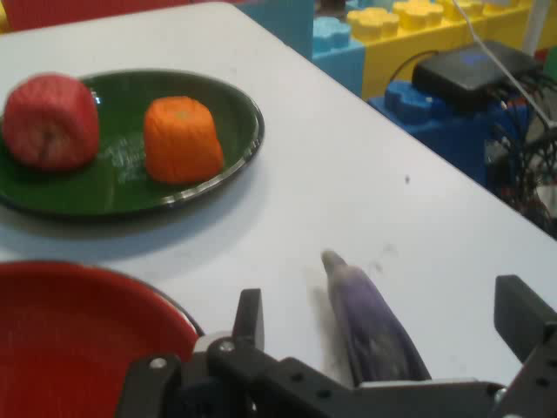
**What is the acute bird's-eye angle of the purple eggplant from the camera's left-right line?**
71 degrees

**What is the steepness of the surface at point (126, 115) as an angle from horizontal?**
17 degrees

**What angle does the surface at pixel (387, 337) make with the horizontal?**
7 degrees

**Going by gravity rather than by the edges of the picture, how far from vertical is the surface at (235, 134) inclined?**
46 degrees

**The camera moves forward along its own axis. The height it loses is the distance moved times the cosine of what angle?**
51 degrees

